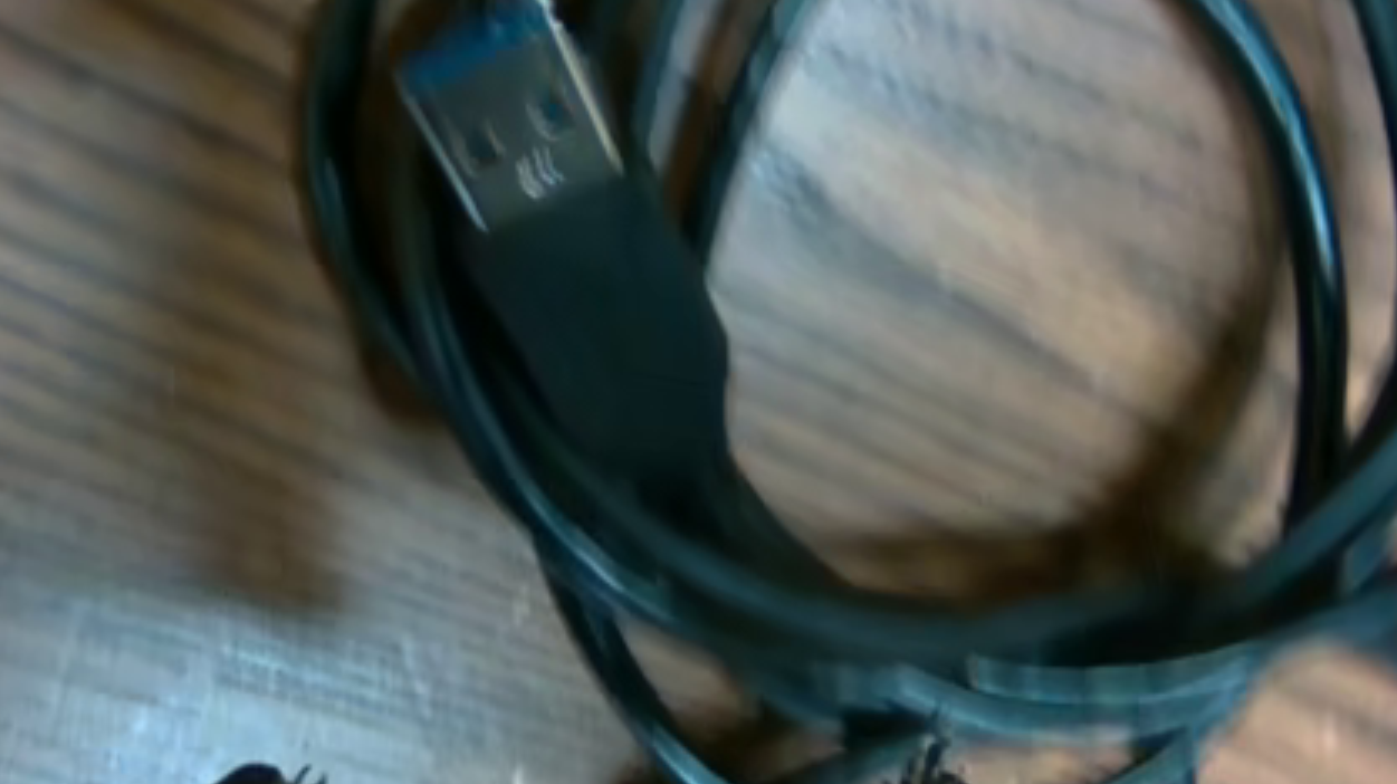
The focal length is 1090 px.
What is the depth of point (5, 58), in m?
0.095
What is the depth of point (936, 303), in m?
0.119
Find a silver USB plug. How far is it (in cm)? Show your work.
Position in the image: (504, 102)
Opposite edges: (428, 132), (580, 56)
Span in pixels = sqrt((580 - 428)^2 + (132 - 56)^2) = 170 px
Physical span ≈ 1.3 cm
Distance from the camera = focal length * physical span / span in pixels = 1090 * 1.3 / 170 = 8.3 cm
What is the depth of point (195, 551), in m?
0.111
